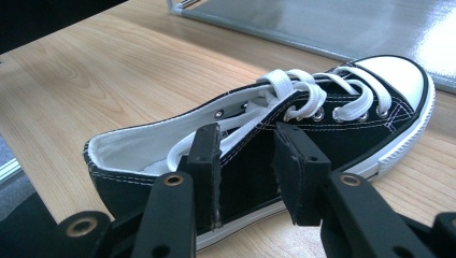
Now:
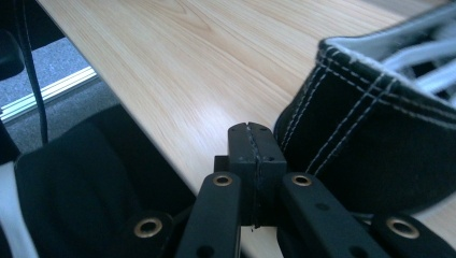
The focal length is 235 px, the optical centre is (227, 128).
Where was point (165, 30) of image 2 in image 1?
[85, 118]
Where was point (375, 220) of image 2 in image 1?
on the gripper
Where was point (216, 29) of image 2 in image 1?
[128, 110]
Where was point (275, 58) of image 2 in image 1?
hidden
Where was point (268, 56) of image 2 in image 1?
hidden
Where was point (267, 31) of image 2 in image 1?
[168, 106]
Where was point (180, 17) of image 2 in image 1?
[99, 103]
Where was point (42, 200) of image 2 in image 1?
out of view
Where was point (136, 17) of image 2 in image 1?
[62, 108]
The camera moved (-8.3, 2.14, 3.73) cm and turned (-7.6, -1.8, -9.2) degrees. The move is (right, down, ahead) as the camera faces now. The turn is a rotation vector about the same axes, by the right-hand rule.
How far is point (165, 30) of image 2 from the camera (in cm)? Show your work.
Match in image 1: (85, 118)
Lens distortion: small
Without the rotation = (85, 118) rotated by (7.6, 1.8, 9.2) degrees = (98, 65)
Shift in x = 98 - 165 = -67 px
Pixels from centre = 98 - 227 = -129 px
Depth = (focal length · move right - pixels from centre · move ahead) / shift = (235 · (-8.3) - (-129) · 3.73) / (-67) = (-1950.5 - (-481.17)) / (-67) = -1469.33 / (-67) = 21.9 cm
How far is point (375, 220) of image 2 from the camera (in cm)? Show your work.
Match in image 1: it moves with the camera, so can't triangulate
Estimated depth ≈ 5.7 cm
